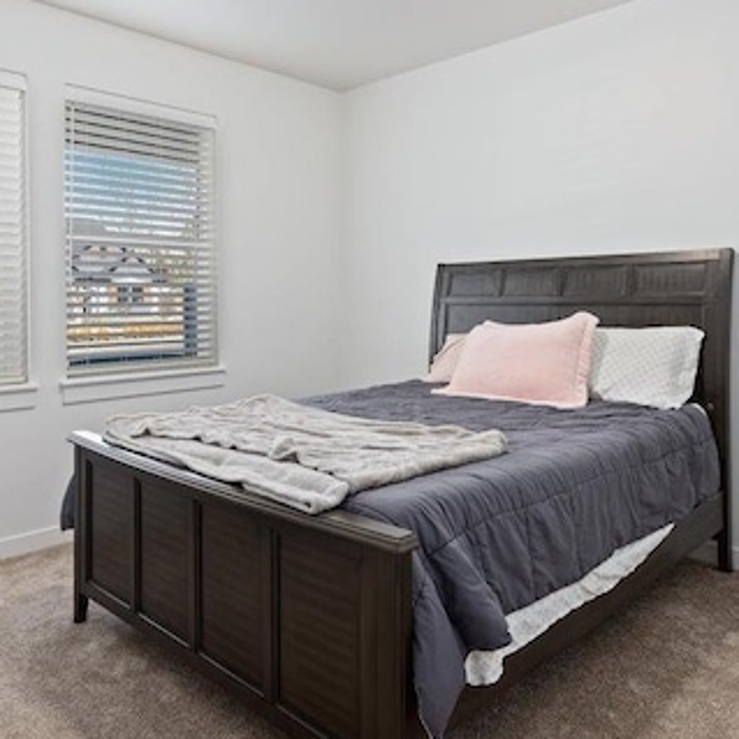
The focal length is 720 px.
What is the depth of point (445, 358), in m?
3.74
